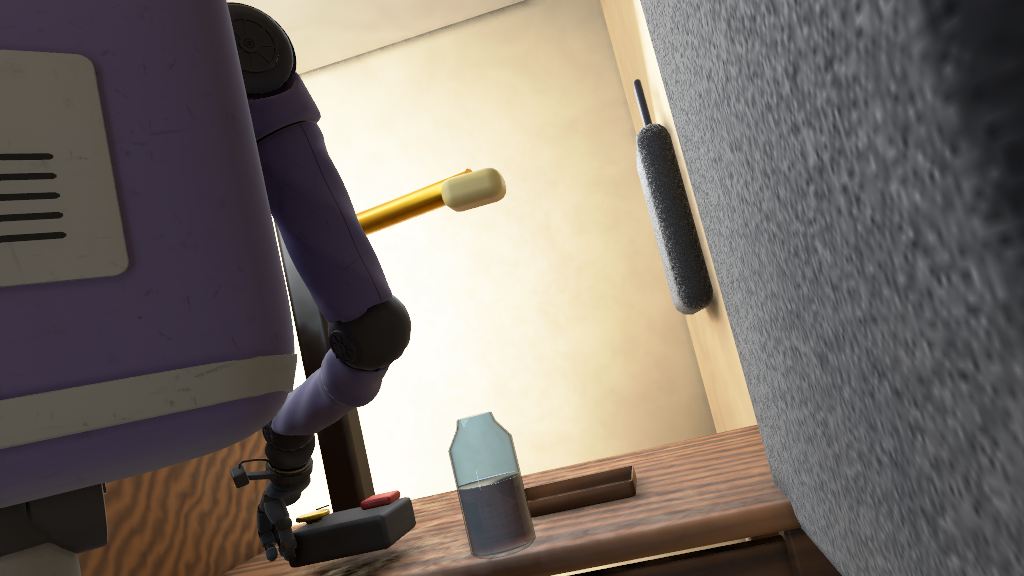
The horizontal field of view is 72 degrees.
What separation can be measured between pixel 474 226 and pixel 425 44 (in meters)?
0.914

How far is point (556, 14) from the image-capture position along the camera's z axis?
325.0cm

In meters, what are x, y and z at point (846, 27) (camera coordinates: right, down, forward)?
(0.150, -0.117, 0.317)

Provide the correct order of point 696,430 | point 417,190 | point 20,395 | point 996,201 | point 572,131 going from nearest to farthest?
point 996,201 → point 20,395 → point 417,190 → point 696,430 → point 572,131

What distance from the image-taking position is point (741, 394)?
1.753 meters

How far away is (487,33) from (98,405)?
314.1cm

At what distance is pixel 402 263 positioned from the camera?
10.806ft

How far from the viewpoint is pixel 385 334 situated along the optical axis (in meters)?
0.765

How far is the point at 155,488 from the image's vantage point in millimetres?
1157

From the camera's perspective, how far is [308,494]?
10.798 ft

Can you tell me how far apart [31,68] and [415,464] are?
291.7 centimetres

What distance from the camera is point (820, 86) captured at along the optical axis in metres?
0.370

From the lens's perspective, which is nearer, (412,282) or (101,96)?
(101,96)

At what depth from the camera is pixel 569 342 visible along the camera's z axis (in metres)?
3.125

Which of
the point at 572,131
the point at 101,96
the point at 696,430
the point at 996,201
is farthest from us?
the point at 572,131

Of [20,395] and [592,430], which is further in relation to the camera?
[592,430]

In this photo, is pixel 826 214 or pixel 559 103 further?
pixel 559 103

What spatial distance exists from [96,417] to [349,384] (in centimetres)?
39.1

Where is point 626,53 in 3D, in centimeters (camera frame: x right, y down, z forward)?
(40.7, -83.4, 251.2)

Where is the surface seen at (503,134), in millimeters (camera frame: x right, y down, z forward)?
(-39, -707, 3252)

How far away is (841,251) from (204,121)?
0.437 meters

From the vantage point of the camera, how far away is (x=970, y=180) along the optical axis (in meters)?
0.247

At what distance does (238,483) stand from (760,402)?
692mm
